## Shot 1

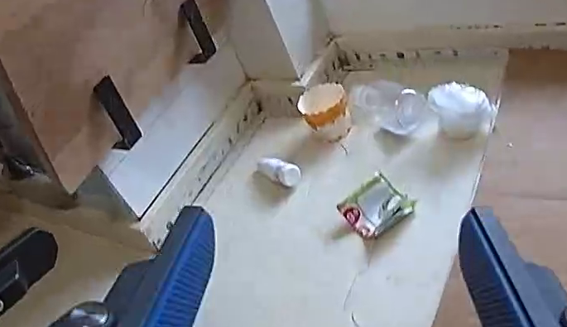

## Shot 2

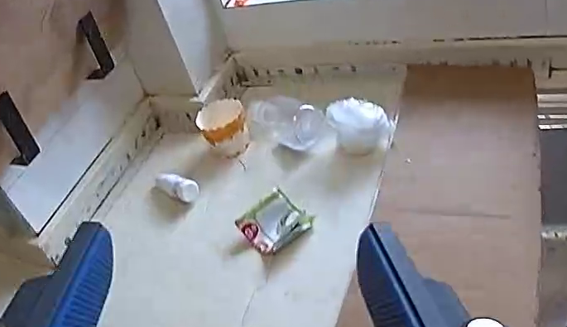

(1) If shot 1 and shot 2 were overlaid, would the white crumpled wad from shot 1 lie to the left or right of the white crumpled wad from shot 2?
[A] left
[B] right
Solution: B
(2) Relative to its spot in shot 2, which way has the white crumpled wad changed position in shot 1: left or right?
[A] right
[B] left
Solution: A
